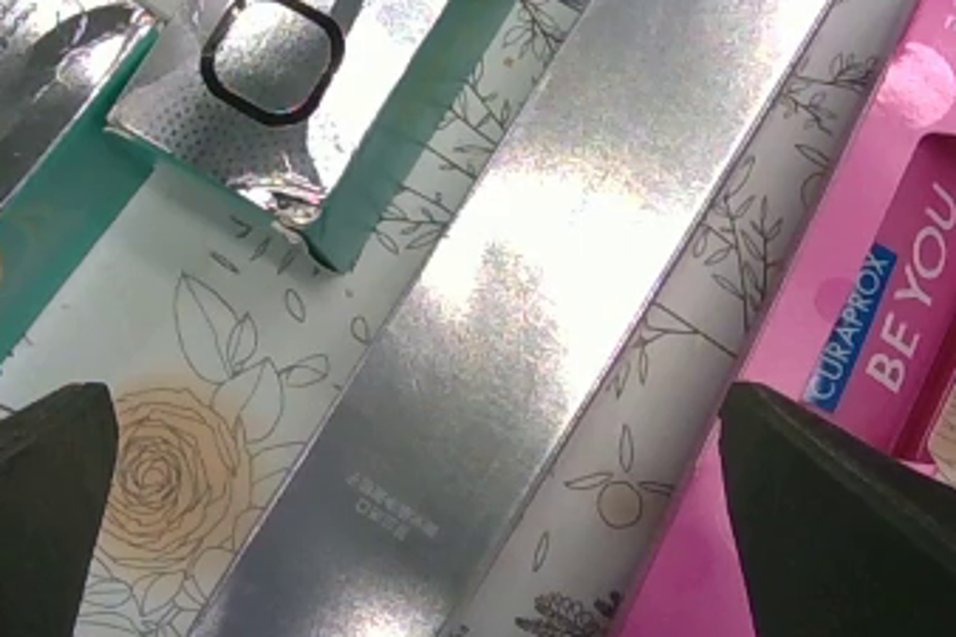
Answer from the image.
(1) Compute the lateral displacement of the silver box @ (535, 284) from the center of the fingertips. (Unit: centimetres)
Solution: right by 2.1
(2) L/R offset to the pink box @ (903, 341) from the tips? (Unit: centimetres)
Solution: right by 8.8
(3) find the forward offset of the pink box @ (903, 341) from the fingertips along the gripper's axis
(Unit: centimetres) Number only.
Solution: 3.7
